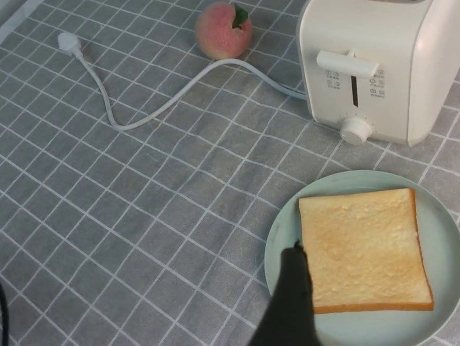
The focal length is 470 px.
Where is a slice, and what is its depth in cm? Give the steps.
Location: (359, 227)
Edge pixels: (359, 194), (372, 310)
Apparent size = sqrt((372 - 359)^2 + (310 - 194)^2) = 117 px
Actual size: about 11.1 cm
Distance = focal length * actual size / apparent size = 470 * 11.1 / 117 = 44.6 cm
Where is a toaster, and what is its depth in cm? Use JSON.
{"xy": [384, 41], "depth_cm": 39.9}
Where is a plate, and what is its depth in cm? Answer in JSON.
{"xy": [370, 328], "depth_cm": 42.9}
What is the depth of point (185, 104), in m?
0.661
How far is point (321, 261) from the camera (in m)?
0.442
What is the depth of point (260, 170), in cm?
56.0
